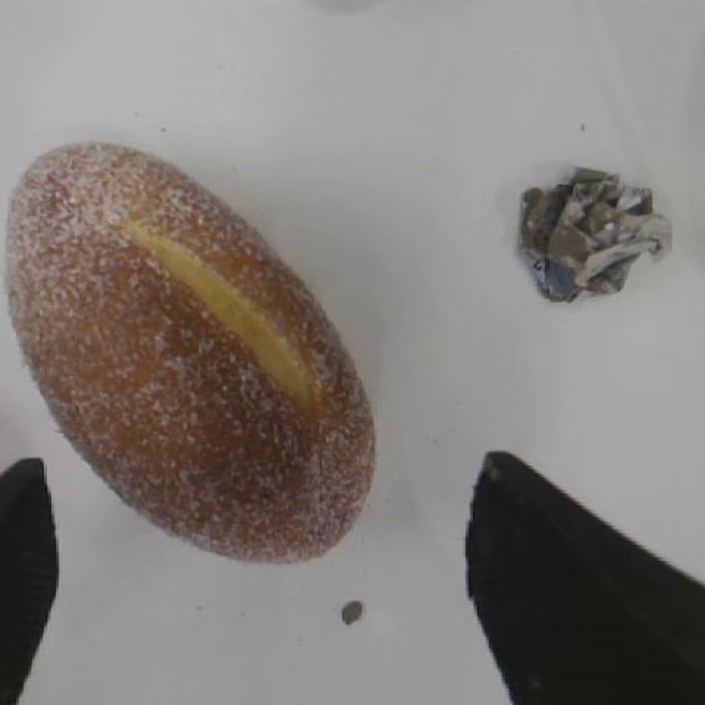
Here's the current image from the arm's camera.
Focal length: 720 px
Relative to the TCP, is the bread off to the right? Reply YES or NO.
NO

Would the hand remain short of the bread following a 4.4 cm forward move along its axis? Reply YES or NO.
NO

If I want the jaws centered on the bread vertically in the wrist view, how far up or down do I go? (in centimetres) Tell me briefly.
A correction of 1.0 cm up.

